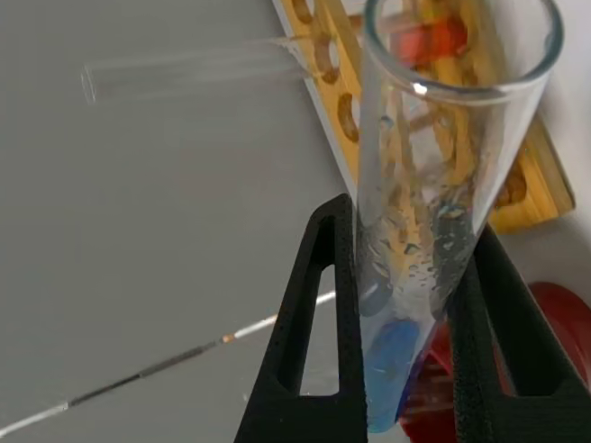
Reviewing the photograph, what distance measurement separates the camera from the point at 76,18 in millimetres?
459

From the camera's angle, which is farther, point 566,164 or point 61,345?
point 61,345

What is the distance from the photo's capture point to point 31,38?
1.461 ft

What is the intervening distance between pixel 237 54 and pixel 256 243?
162mm

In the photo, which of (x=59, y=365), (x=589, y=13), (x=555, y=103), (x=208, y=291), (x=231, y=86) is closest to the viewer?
(x=589, y=13)

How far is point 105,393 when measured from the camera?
401 millimetres

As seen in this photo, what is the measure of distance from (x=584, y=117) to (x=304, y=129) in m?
0.281

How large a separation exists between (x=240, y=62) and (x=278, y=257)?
0.550 feet

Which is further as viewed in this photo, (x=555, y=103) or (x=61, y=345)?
(x=61, y=345)

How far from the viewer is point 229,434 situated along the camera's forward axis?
1.375 ft

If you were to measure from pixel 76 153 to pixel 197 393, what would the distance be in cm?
19.4

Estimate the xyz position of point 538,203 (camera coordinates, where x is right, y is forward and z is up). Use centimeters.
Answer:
(11.7, 27.1, 0.9)

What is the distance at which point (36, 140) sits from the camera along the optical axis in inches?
16.91

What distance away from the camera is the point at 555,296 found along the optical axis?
28.2cm

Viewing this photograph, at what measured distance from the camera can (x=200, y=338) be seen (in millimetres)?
429

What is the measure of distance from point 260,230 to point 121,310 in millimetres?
119

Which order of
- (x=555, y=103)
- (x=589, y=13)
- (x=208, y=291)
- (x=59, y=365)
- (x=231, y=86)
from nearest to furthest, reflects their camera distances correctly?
(x=589, y=13), (x=555, y=103), (x=59, y=365), (x=208, y=291), (x=231, y=86)

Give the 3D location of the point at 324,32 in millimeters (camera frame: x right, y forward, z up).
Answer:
(13, 256, 82)

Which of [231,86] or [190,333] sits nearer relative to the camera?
[190,333]

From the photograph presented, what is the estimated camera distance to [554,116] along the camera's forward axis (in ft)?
0.863

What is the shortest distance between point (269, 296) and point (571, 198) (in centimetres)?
24.9

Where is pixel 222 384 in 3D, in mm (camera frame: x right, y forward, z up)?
(-52, 426, -119)

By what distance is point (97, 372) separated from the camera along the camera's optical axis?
1.320 feet
